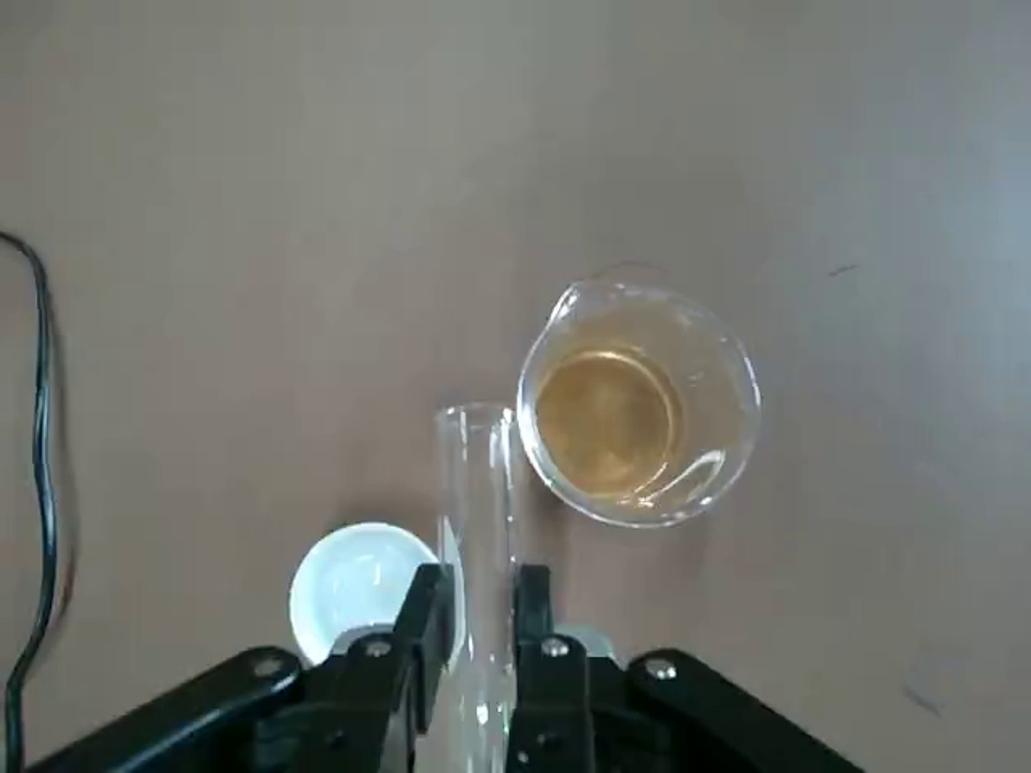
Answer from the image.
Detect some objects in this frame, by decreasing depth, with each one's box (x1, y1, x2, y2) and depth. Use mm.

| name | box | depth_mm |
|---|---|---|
| glass beaker | [517, 279, 760, 528] | 284 |
| white ceramic bowl | [290, 523, 437, 665] | 265 |
| glass beaker | [437, 403, 519, 773] | 143 |

